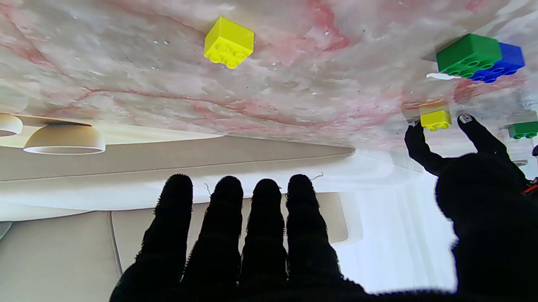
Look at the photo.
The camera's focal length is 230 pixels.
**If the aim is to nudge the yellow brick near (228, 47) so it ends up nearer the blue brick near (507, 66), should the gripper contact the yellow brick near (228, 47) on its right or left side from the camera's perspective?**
left

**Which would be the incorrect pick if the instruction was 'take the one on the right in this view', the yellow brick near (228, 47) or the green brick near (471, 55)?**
the yellow brick

